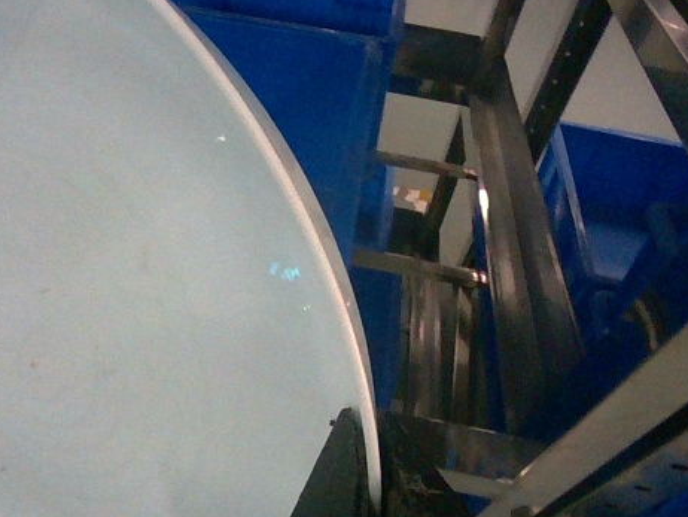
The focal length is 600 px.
- Check whether the distance from the camera to the surface at <550, 125> is below 1.9 m. Reply YES or NO.
- YES
- Could you check if the surface at <523, 271> is closer to the camera than 0.4 m? Reply YES or NO.
- NO
- What depth does the camera see the surface at <225, 508> at, in m?
- 0.118 m
